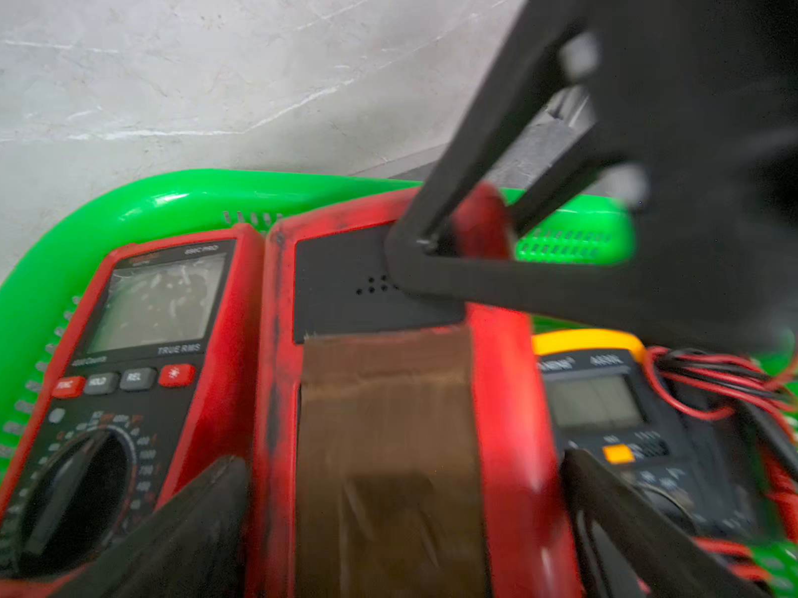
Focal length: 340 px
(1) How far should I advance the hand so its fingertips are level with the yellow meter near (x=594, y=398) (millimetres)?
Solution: 48 millimetres
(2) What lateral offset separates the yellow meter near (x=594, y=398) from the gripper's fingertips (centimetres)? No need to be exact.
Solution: right by 8 centimetres
